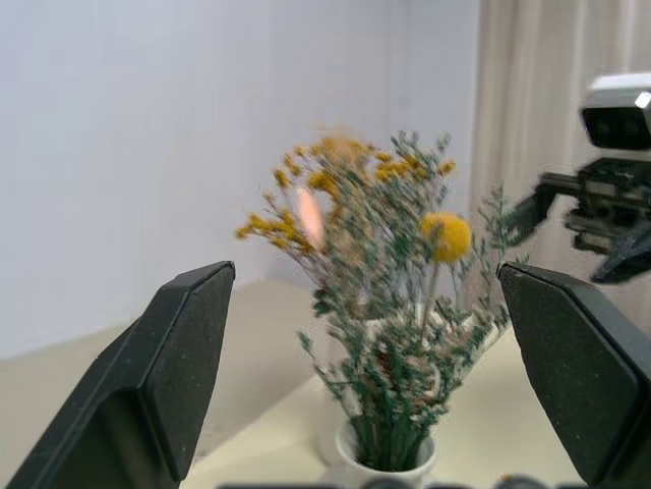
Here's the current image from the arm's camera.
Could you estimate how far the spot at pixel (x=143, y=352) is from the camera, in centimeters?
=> About 6.4 cm
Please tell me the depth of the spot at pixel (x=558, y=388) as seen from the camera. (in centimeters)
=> About 7.9 cm
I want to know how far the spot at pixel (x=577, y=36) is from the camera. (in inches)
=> About 42.9 in
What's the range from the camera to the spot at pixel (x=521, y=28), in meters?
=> About 1.179 m
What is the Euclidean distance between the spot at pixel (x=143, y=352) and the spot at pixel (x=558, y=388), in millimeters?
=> About 78 mm
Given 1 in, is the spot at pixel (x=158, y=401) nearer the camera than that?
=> No
